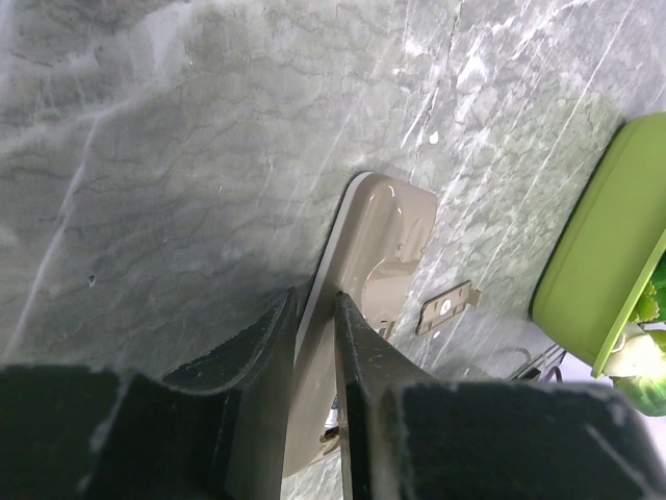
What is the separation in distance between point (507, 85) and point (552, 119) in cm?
8.1

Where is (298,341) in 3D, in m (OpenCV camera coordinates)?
(-0.013, 0.034, 0.157)

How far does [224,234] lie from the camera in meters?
0.123

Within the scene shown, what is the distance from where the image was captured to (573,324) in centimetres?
37.3

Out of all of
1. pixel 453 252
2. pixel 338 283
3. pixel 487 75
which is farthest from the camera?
pixel 453 252

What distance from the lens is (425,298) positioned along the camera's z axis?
0.237 meters

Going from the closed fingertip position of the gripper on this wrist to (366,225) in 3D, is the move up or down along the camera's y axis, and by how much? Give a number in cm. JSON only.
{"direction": "up", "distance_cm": 2.7}

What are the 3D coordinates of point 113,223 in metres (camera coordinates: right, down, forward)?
(-0.053, -0.007, 0.099)

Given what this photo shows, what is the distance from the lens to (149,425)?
0.120 ft

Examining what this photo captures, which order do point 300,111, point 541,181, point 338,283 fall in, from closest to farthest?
point 300,111 → point 338,283 → point 541,181

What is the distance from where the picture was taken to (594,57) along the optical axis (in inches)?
10.77

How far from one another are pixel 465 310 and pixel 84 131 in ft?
0.867

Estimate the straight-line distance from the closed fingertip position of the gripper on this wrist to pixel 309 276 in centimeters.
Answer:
1.2

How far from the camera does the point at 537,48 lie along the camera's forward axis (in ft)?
0.698

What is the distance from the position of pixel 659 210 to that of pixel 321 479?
1.097 ft

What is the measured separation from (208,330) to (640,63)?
1.396ft

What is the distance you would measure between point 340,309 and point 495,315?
0.876 feet

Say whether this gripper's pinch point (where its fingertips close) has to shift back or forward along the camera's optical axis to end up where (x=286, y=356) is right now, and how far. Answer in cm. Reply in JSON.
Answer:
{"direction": "back", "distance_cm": 3.8}

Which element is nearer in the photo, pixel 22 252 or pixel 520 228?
pixel 22 252

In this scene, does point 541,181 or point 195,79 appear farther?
point 541,181

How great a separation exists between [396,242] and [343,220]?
0.082 ft

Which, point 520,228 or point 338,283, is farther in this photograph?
point 520,228

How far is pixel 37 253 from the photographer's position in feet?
0.295

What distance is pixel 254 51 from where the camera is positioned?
0.106 meters

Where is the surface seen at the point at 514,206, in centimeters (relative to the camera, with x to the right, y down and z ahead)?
(12.6, -3.2, 27.9)

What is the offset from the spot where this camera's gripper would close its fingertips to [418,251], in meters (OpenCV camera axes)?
(0.043, -0.018, 0.026)

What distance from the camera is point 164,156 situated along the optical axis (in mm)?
101
